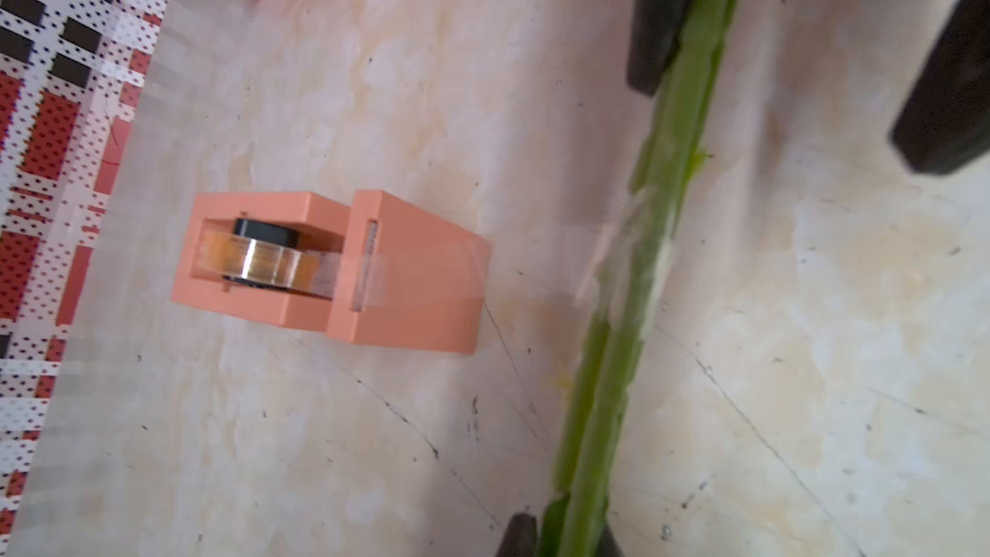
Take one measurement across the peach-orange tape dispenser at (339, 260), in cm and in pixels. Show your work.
Physical size ≈ 12.2 cm
Endpoints: (187, 227), (483, 292)
Size in the image = √((483 - 187)² + (292 - 227)²) = 303 px
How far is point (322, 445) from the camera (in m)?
0.202
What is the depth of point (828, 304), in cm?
12.0
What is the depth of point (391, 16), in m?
0.230
